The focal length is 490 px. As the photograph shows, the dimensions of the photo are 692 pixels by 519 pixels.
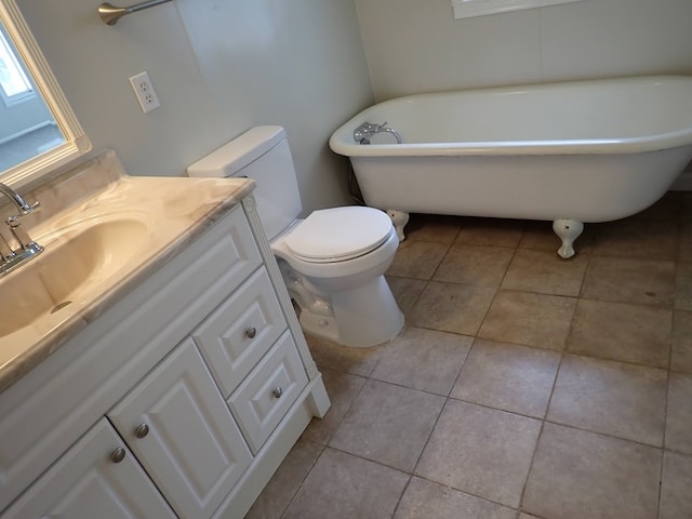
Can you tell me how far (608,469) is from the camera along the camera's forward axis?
1326 mm

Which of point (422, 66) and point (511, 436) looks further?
point (422, 66)

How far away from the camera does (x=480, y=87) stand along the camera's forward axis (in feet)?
8.37

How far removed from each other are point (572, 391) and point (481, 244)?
0.95m

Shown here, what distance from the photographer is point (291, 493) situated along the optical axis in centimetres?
148

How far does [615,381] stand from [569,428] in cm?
25

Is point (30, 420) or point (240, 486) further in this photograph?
point (240, 486)

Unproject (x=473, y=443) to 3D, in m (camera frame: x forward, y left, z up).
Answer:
(1.48, -0.38, -0.56)

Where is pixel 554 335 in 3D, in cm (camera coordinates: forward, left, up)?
(177, -75, -28)

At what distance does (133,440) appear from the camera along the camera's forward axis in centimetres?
104

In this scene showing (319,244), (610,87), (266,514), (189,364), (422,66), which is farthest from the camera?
(422,66)

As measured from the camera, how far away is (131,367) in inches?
40.3

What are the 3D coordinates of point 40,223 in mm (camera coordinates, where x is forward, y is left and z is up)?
(1313, 817, 97)

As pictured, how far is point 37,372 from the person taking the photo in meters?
0.86

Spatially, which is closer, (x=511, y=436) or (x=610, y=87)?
(x=511, y=436)

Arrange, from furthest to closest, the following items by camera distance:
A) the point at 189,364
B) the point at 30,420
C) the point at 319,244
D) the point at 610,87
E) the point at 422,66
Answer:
1. the point at 422,66
2. the point at 610,87
3. the point at 319,244
4. the point at 189,364
5. the point at 30,420

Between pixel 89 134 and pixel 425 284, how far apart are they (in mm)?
1429

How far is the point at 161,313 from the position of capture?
1077mm

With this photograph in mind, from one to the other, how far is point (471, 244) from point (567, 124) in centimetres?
72

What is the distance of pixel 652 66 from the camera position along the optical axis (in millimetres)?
2170

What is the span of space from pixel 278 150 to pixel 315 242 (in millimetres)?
397

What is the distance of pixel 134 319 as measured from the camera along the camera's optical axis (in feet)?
3.34

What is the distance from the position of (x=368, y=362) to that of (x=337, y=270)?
1.39ft
